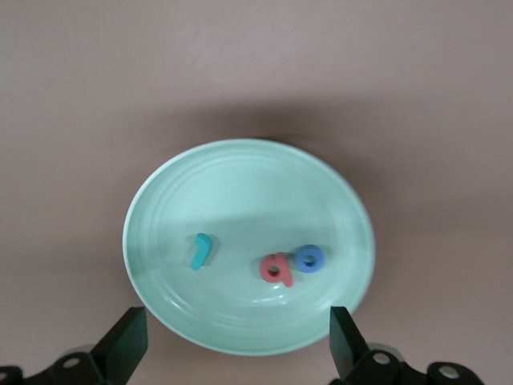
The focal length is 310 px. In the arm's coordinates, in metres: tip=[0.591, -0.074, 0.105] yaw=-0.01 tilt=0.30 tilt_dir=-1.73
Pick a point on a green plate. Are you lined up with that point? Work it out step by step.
Green plate: at (264, 198)
Where the gripper would land: (251, 223)
Gap right in the image ≈ 0.011 m
Gap up in the image ≈ 0.022 m
Image right, in the arm's axes = (cos(yaw), sin(yaw)) = (cos(-0.01), sin(-0.01)) = (1.000, -0.010)
Image up, in the arm's axes = (-sin(yaw), cos(yaw)) = (0.010, 1.000)
Move = gap right * image right + gap up * image up = 0.011 * (1.000, -0.010) + 0.022 * (0.010, 1.000) = (0.011, 0.022) m
Goal = tip + move = (0.591, -0.074) + (0.011, 0.022) = (0.602, -0.052) m
Length of the move = sqrt(0.011^2 + 0.022^2) = 0.025 m
Lined up (within 0.02 m)? 0.025 >= 0.02, so no
